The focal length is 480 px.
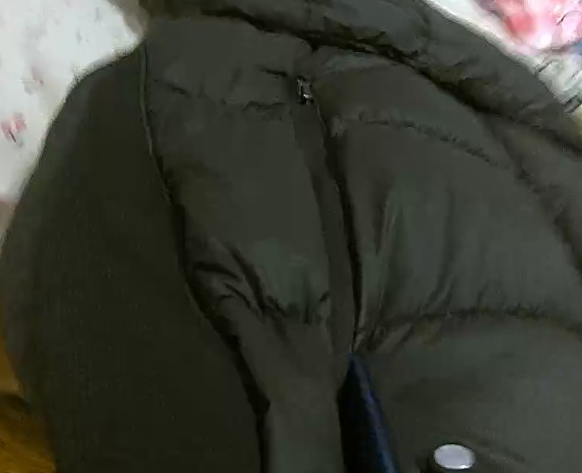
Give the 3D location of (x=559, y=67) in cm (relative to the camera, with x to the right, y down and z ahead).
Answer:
(69.7, -44.2, 104.5)

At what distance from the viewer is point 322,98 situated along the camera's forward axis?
218mm

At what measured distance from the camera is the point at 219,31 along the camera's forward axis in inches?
8.75

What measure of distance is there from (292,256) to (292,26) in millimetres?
166

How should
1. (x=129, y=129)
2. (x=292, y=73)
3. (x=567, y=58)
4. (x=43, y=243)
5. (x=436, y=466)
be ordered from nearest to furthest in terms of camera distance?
(x=436, y=466), (x=43, y=243), (x=129, y=129), (x=292, y=73), (x=567, y=58)

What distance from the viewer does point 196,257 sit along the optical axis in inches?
4.94

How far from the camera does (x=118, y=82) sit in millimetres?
176

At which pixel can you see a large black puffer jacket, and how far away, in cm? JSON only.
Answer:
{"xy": [356, 166], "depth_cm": 18.4}

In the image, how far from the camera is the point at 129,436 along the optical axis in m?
0.086

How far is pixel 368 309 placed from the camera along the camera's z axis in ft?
0.478

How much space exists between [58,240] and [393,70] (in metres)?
0.205

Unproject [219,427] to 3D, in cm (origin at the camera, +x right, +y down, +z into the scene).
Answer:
(-1.5, 4.0, 9.3)

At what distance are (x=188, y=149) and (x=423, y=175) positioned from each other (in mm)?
98

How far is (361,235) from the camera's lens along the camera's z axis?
0.522ft

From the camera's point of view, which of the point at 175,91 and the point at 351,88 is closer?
the point at 175,91

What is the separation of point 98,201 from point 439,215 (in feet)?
0.411

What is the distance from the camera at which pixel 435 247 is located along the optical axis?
172 mm

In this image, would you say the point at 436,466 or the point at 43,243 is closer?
the point at 436,466
